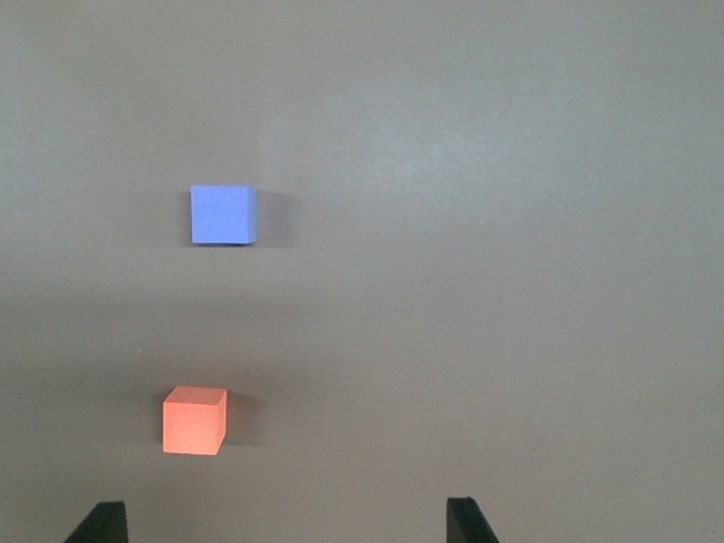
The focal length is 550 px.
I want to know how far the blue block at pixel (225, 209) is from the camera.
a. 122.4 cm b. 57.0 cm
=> b.
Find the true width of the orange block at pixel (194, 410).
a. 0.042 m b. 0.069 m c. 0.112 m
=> b.
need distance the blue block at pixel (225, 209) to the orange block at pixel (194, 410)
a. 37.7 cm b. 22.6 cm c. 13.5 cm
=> b.
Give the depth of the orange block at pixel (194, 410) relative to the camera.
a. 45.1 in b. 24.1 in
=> b.
